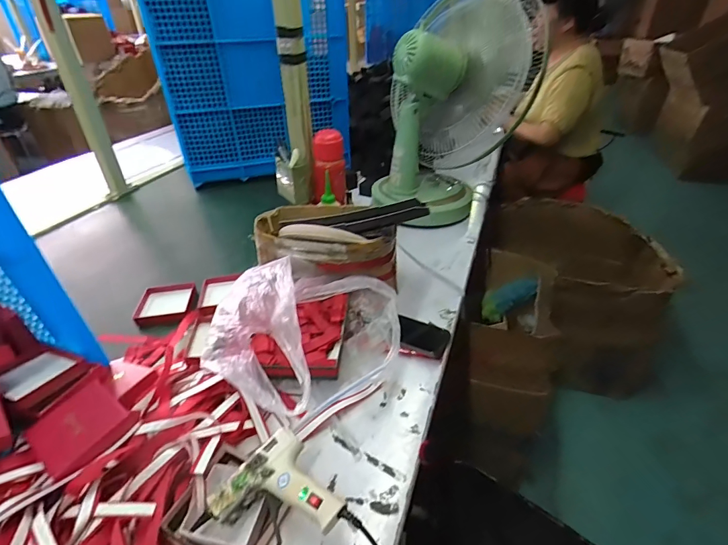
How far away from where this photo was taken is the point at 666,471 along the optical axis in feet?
4.455

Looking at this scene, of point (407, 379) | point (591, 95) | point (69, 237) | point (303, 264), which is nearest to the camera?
point (407, 379)

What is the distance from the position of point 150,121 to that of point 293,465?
195.2 cm

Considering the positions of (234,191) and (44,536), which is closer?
(44,536)

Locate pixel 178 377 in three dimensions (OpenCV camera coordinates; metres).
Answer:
(-0.281, 0.159, 0.594)

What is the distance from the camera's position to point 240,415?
0.510 m

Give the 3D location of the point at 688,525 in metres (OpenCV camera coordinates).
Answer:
(1.107, 0.862, 1.335)

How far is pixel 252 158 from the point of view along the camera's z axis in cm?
119.7

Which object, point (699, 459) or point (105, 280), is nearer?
point (105, 280)

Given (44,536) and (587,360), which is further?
(587,360)

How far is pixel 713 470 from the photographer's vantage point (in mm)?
1293

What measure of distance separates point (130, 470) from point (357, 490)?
0.874 ft

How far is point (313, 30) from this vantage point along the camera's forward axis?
1.073 m

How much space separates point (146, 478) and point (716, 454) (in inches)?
65.42

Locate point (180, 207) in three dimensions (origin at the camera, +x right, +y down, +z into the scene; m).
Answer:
(-0.536, -0.189, 1.143)

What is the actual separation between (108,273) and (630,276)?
5.448ft

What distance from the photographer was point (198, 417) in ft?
1.621

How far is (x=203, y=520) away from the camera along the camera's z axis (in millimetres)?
414

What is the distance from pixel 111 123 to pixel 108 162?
95.6 centimetres

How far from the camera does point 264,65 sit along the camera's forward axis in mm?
1044

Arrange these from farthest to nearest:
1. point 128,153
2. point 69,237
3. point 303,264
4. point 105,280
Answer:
point 128,153 > point 69,237 > point 105,280 > point 303,264

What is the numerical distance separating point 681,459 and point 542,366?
912 mm

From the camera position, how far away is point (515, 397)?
3.151 feet
